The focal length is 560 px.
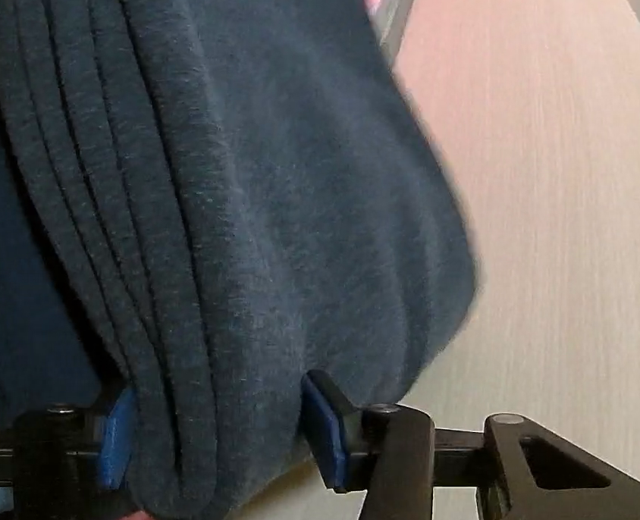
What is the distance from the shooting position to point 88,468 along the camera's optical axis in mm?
82

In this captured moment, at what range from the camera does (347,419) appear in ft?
0.342

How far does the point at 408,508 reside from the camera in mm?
70

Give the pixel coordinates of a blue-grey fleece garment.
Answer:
(240, 119)

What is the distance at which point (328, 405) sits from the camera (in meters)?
0.111

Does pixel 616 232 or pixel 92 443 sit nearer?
pixel 92 443

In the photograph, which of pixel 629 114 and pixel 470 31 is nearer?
pixel 629 114

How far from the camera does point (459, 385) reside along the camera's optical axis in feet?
0.990

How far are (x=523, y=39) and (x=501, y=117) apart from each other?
127 mm

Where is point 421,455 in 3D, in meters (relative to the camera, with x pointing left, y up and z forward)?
(-0.017, -0.031, 0.086)

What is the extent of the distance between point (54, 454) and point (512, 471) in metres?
0.070

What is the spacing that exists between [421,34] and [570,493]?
680 mm

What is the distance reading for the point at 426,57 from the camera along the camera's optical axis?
0.611 m

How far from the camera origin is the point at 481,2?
62.7 cm

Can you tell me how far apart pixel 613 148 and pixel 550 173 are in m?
0.049

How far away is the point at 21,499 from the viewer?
0.063 m

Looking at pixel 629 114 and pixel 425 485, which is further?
pixel 629 114

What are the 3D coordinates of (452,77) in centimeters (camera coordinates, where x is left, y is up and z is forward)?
(-13.8, 18.2, 54.5)
